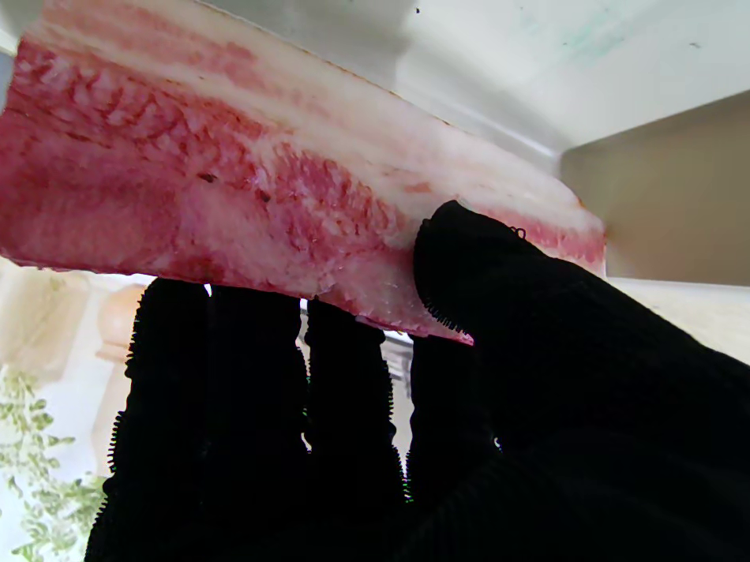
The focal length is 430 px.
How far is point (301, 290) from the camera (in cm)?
9.3
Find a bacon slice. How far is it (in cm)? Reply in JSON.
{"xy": [201, 160], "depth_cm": 8.3}
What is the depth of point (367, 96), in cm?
10.0
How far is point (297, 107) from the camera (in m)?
0.091
